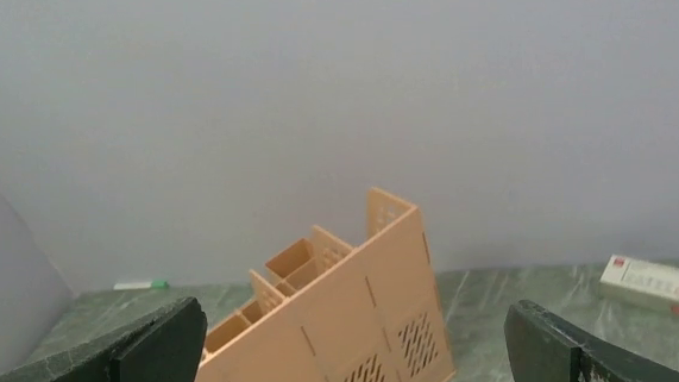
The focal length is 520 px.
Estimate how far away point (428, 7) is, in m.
0.603
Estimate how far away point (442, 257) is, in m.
0.836
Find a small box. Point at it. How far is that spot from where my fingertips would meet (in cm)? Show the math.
Where the fingertips would meet: pixel (353, 312), depth ≈ 14.9 cm
Small box: pixel (649, 283), depth ≈ 68.5 cm
Forward = object depth − fingertip depth = 68.5 − 14.9 = 53.6 cm
Right of the fingertips ≈ 37.5 cm
Down from the fingertips ≈ 3.0 cm
Straight-line distance = √(forward² + right² + down²) = √(53.6² + 37.5² + 3.0²) = 65.5 cm
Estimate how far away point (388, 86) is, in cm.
67.1
